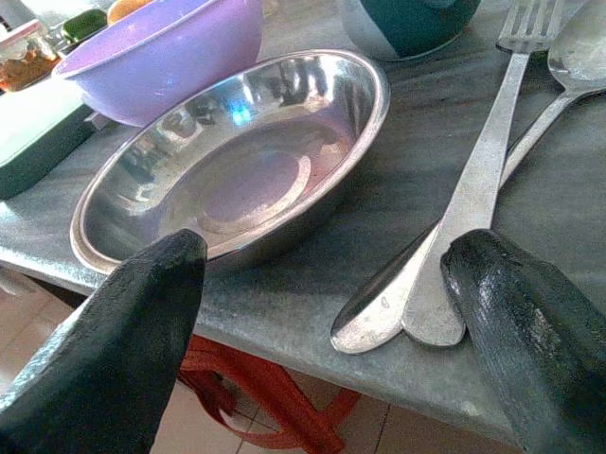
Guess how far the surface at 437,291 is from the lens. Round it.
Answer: 10 centimetres
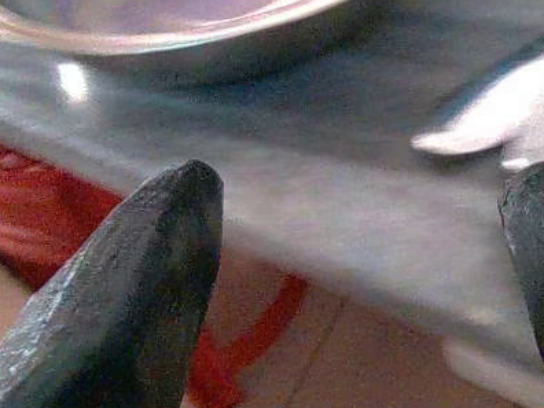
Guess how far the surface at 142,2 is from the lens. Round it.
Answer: 18 centimetres
